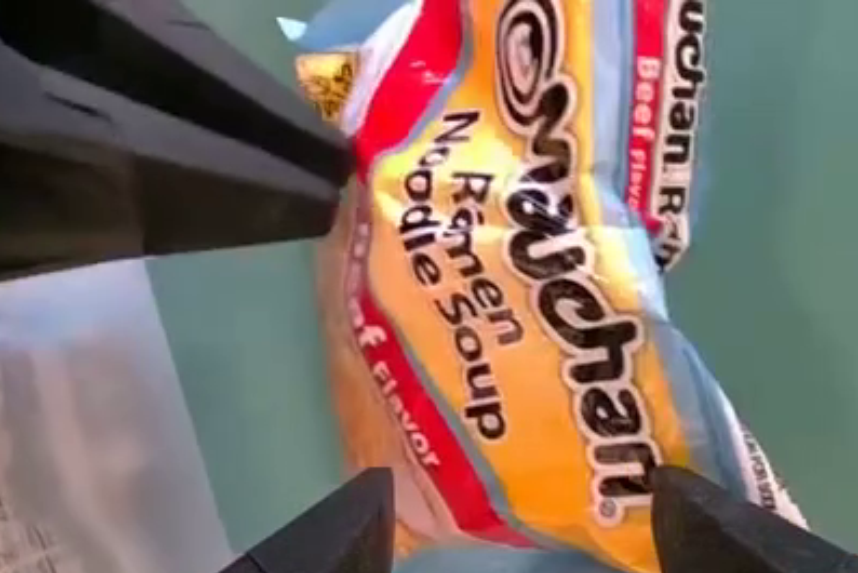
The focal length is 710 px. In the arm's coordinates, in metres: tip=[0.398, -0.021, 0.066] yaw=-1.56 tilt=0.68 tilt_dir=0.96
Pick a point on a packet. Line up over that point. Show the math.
Packet: pixel (524, 379)
Where the gripper would land: (578, 498)
Error right in the image ≈ -0.009 m
Error up in the image ≈ 0.020 m
Image right, in the arm's axes = (cos(yaw), sin(yaw)) = (cos(-1.56), sin(-1.56)) = (0.011, -1.000)
Image up, in the arm's axes = (-sin(yaw), cos(yaw)) = (1.000, 0.011)
Move = error right × image right + error up × image up = -0.009 × (0.011, -1.000) + 0.020 × (1.000, 0.011) = (0.020, 0.009) m
Target = tip + move = (0.398, -0.021) + (0.020, 0.009) = (0.418, -0.012) m
Length of the move = √(0.020² + 0.009²) = 0.022 m
Lined up to begin with (within 0.02 m)? 0.022 ≥ 0.02, so no
